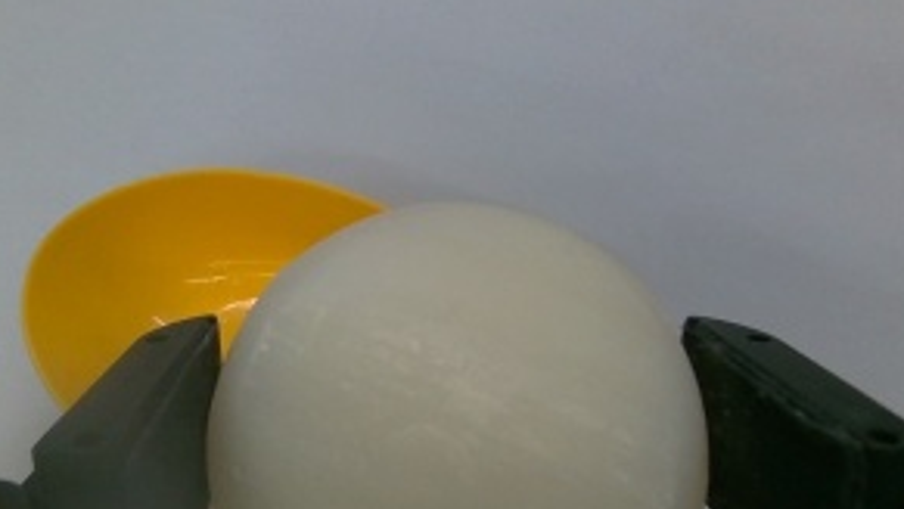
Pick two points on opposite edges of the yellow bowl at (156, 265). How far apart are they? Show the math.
Actual size ≈ 9.0 cm
Opposite edges: (22, 318), (380, 205)
Size in the image = sqrt((380 - 22)^2 + (318 - 205)^2) = 375 px
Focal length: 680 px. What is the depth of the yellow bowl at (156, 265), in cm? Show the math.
Distance = focal length * actual size / size in the image = 680 * 9.0 / 375 = 16.3 cm
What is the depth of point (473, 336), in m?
0.080
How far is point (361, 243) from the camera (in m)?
0.088
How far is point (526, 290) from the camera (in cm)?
8.3
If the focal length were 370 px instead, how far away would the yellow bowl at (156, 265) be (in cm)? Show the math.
Distance = focal length * actual size / size in the image = 370 * 9.0 / 375 = 8.9 cm
